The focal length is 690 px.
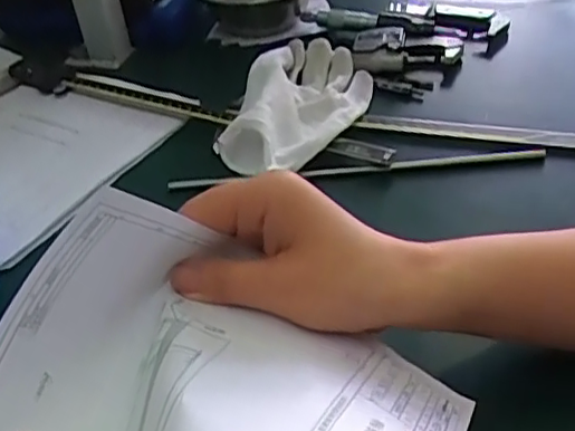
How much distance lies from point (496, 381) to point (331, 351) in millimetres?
112

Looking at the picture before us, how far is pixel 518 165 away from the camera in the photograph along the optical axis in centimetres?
46.8

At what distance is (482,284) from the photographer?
29.1 cm

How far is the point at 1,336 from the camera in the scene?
0.878 ft

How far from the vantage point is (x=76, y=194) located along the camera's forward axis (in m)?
0.487

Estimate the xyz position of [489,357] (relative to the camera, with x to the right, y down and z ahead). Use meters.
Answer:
(0.102, 0.072, 0.346)

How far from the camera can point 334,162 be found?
473 mm

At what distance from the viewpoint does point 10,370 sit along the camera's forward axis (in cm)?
27.5

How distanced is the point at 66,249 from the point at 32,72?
1.256 feet

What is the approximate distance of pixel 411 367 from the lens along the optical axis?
0.302 m

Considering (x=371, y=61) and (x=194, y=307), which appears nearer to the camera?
(x=194, y=307)

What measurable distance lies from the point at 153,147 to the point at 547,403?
32.0 cm

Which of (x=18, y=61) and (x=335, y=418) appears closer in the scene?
(x=335, y=418)

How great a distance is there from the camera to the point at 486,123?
501 millimetres

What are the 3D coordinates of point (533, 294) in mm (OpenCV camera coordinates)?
(108, 35, 301)

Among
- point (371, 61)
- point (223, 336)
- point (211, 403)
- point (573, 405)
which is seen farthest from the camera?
point (371, 61)

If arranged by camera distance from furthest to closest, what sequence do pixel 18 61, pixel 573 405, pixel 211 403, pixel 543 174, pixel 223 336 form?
pixel 18 61, pixel 543 174, pixel 573 405, pixel 223 336, pixel 211 403

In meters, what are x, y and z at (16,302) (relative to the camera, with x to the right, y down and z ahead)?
(-0.104, 0.033, 0.266)

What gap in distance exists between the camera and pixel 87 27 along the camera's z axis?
590mm

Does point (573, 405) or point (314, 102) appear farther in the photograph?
point (314, 102)

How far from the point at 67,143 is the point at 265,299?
0.308m

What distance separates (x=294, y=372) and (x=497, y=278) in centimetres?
9.8

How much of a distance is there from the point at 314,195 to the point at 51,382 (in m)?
0.134
